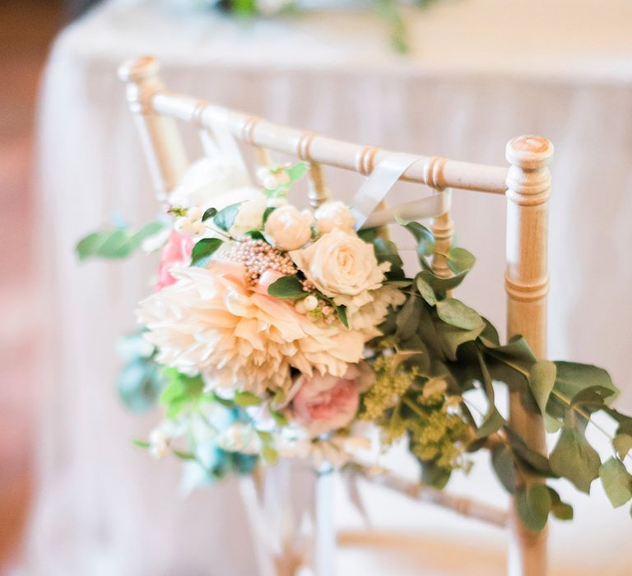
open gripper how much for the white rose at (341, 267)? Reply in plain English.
I'd say 6.7 centimeters.
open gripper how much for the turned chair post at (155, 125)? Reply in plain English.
I'd say 3.5 centimeters.
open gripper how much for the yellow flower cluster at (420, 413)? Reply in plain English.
I'd say 6.7 centimeters.
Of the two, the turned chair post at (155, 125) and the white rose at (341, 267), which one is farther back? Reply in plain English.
The turned chair post.
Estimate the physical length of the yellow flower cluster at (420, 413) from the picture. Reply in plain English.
around 10.4 centimeters
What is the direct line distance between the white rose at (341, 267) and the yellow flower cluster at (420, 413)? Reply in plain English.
Close to 16.6 centimeters.
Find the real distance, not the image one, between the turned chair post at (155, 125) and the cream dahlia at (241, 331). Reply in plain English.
Around 29.6 centimeters.
